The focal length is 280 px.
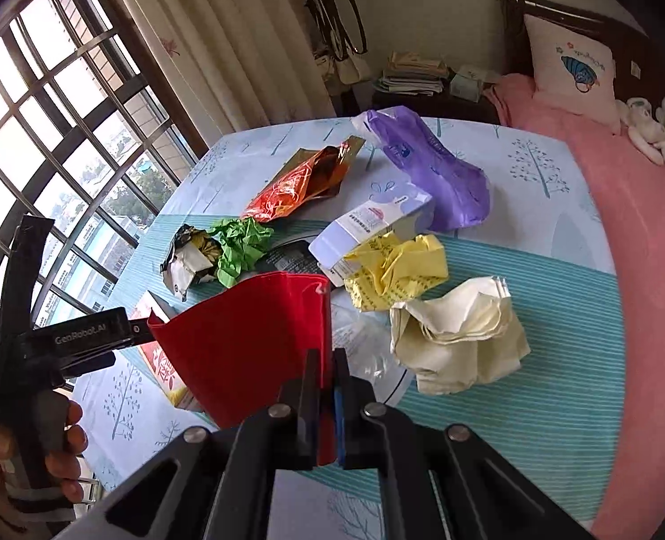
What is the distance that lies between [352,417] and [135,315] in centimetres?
27.3

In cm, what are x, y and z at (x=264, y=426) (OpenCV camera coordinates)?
(-1.9, 4.5, 6.7)

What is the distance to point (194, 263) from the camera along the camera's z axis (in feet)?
0.830

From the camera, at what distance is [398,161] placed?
0.273m

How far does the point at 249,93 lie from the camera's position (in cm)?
56.3

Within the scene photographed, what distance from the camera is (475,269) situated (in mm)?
213

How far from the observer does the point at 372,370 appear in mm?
192

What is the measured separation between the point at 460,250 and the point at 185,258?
27.0 centimetres

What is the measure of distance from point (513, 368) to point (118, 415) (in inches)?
15.72

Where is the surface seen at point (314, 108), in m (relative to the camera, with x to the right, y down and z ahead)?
(-0.055, -0.509, 0.750)

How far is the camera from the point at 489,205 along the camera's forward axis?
19.5 cm

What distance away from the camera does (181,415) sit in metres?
0.205

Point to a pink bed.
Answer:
(627, 210)

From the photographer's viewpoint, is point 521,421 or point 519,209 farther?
point 519,209

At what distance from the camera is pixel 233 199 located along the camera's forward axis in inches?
14.13

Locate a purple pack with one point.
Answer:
[431,170]

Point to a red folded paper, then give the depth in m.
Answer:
(252, 339), 0.140 m

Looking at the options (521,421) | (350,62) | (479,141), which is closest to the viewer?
(521,421)

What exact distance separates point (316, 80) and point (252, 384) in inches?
33.82

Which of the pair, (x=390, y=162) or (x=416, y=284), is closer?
(x=416, y=284)

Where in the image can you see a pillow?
(573, 67)
